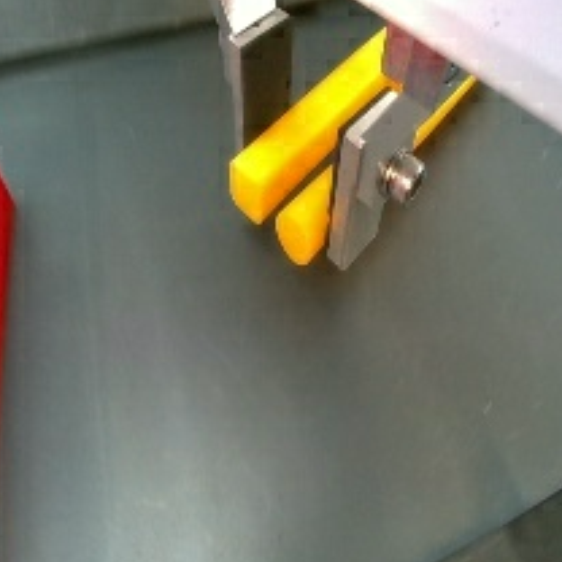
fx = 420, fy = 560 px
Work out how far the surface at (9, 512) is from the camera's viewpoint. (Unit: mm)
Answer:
116 mm.
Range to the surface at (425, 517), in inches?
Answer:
4.6 in.
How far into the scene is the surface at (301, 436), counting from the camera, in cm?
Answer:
12.8 cm.
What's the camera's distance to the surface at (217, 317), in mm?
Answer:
146 mm.
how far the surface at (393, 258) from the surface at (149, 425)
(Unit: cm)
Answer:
9.6 cm.
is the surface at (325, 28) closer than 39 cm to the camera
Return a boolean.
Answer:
True
